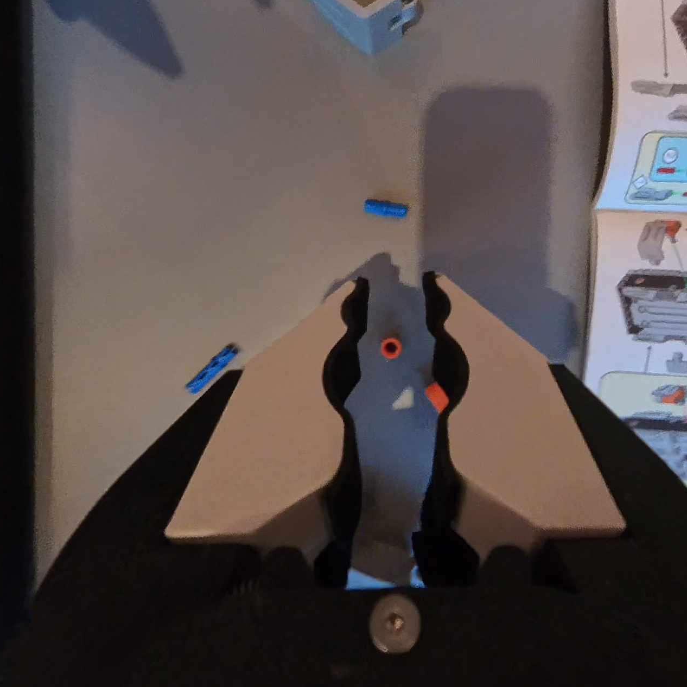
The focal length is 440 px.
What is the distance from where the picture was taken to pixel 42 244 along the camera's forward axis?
0.189 metres

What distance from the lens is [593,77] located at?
0.148m

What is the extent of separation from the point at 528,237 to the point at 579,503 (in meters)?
0.121

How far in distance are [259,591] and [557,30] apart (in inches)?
7.70

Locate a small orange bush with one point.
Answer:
[390, 348]

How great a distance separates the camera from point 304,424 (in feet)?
0.276

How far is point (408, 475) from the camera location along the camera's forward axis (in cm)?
17.8

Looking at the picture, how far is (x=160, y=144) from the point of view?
0.177 meters

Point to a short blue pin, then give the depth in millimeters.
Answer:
(386, 208), 161 millimeters

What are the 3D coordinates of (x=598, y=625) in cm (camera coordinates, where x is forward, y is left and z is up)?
(4.8, -3.0, -3.2)

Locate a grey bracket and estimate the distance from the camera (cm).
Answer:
(366,18), 13.6 cm

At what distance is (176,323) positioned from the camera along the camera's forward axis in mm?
185

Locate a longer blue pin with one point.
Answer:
[212,367]

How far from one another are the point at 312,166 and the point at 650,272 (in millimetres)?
134

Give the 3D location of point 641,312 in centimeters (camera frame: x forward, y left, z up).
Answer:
(14.8, -11.2, 1.2)

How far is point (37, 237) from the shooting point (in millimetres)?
189

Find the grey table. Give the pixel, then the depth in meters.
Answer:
(219, 164), 0.174 meters

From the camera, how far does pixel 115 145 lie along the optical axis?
0.590ft
